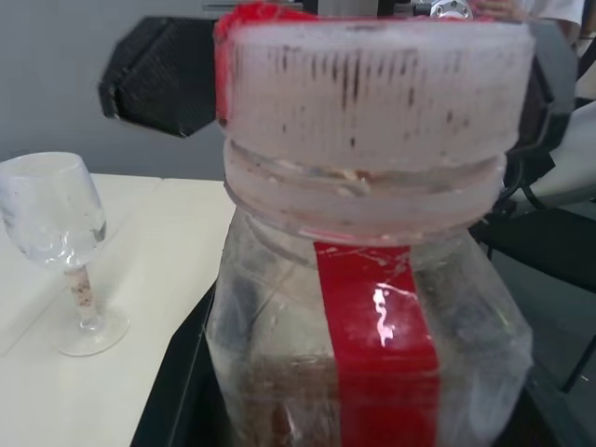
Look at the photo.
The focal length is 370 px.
<question>Distance of the point at [18, 401] relative to the point at [130, 293]?
[A] 22.0 cm
[B] 13.5 cm</question>
<answer>B</answer>
<question>Of the two, the point at [528, 192] and the point at [187, 368], which one is farther back?
[A] the point at [187, 368]
[B] the point at [528, 192]</question>
<answer>B</answer>
<question>how far is it the point at [528, 192] to the point at [45, 324]
[A] 22.9 cm
[B] 46.4 cm</question>
<answer>B</answer>
<question>The point at [103, 291] or the point at [18, 401], which one's closer?
[A] the point at [103, 291]
[B] the point at [18, 401]</question>
<answer>B</answer>
